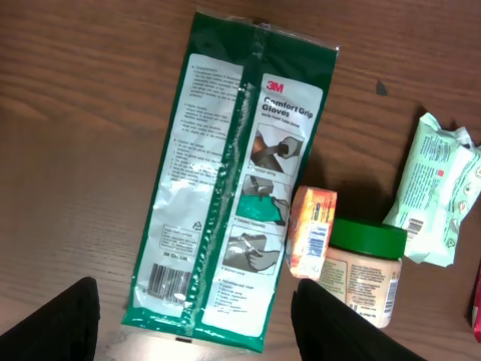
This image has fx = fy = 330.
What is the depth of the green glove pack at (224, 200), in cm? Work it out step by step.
Physical size ≈ 30.3 cm
Opposite edges: (190, 338), (268, 25)
Size in pixels = sqrt((268 - 190)^2 + (338 - 25)^2) = 323 px
Distance = focal length * physical size / size in pixels = 330 * 30.3 / 323 = 31.0 cm
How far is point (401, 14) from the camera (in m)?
0.307
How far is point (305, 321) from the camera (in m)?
0.085
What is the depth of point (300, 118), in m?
0.301
